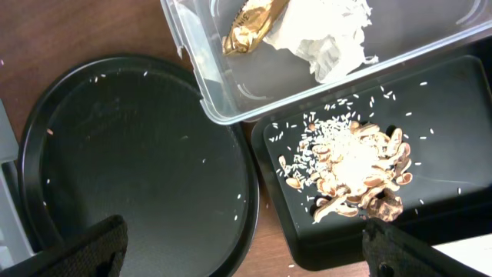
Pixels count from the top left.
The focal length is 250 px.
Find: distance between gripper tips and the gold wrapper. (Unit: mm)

256 mm

